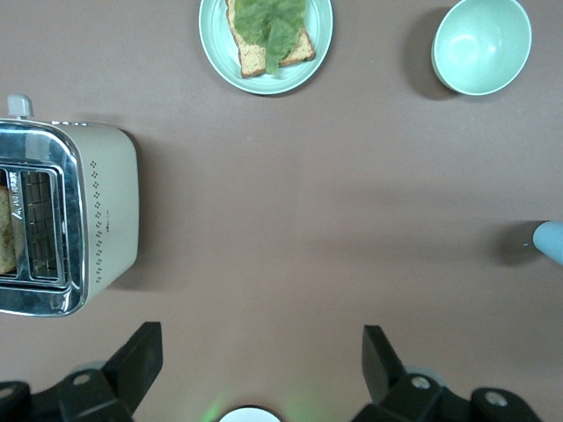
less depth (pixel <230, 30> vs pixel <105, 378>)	Pixel <105, 378>.
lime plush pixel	Lime plush not found.
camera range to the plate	516 millimetres.
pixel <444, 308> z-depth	627 millimetres.
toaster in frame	1.
